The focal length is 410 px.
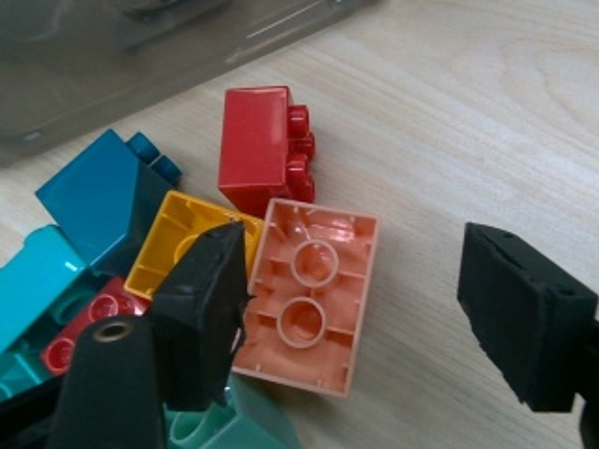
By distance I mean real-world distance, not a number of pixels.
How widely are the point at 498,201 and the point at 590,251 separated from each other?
3.1 cm

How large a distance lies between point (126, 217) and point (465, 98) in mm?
119

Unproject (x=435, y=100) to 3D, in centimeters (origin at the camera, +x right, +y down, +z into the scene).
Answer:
(4.9, -4.5, 14.4)

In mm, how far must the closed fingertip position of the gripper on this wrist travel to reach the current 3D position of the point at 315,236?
12

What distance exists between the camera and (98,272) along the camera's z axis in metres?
0.12

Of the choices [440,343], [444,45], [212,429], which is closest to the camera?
[212,429]

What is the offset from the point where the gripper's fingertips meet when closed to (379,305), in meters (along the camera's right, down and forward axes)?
(0.011, 0.019, 0.015)

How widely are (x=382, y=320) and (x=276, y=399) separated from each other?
0.04 metres

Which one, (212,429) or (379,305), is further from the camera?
(379,305)

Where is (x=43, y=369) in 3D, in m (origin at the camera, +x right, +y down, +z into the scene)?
(-0.072, 0.041, 0.117)

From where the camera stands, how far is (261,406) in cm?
10.9

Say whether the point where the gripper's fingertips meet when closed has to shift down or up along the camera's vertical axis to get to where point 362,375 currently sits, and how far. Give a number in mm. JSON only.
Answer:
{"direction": "down", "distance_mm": 39}

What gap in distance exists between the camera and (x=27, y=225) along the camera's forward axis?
0.510ft

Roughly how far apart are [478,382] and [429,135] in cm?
8.1

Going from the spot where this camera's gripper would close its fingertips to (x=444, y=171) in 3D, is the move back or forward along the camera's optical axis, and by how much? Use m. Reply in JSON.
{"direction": "forward", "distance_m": 0.024}

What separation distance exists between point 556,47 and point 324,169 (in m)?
0.10

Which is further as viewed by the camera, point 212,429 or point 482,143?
point 482,143

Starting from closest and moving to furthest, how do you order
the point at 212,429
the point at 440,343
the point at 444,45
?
1. the point at 212,429
2. the point at 440,343
3. the point at 444,45

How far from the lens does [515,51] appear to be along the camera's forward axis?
0.14 m

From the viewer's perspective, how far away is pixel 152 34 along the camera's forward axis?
0.16 metres

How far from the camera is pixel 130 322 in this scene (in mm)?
63

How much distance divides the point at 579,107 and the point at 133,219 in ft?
0.49

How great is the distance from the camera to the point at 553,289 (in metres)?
0.06

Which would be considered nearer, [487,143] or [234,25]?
[487,143]

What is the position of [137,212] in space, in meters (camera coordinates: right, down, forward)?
(-0.046, -0.004, 0.119)

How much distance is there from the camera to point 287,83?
15.5cm

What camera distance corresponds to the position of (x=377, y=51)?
15.3 centimetres
